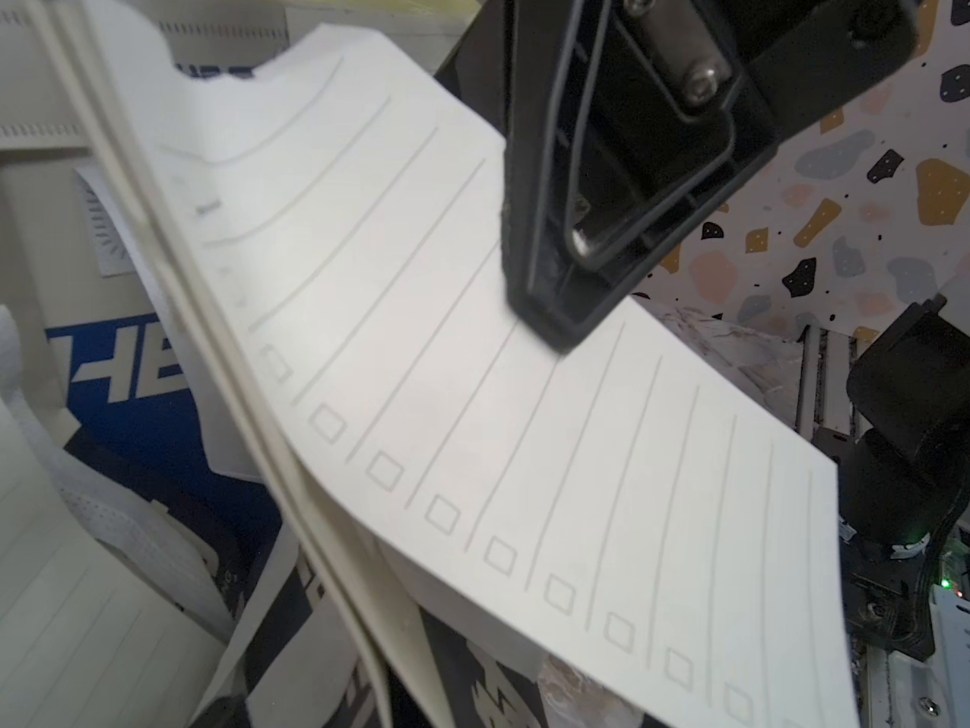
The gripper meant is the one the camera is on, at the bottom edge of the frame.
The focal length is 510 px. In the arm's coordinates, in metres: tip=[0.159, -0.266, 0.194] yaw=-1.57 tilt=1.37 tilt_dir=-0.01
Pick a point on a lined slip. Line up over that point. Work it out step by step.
Lined slip: at (587, 484)
Going straight down, the gripper lands at: (449, 719)
Gap right in the picture ≈ 0.020 m
Gap up in the picture ≈ 0.017 m
Picture right, in the arm's axes = (cos(yaw), sin(yaw)) = (cos(-1.57), sin(-1.57)) = (0.001, -1.000)
Picture up, in the arm's axes = (-sin(yaw), cos(yaw)) = (1.000, 0.001)
Move = gap right · picture right + gap up · picture up = 0.020 · (0.001, -1.000) + 0.017 · (1.000, 0.001) = (0.017, -0.020) m
Goal = tip + move = (0.159, -0.266) + (0.017, -0.020) = (0.176, -0.286) m
Distance to move = √(0.017² + (-0.020)²) = 0.026 m
Lined up already (within 0.02 m)? 0.026 ≥ 0.02, so no
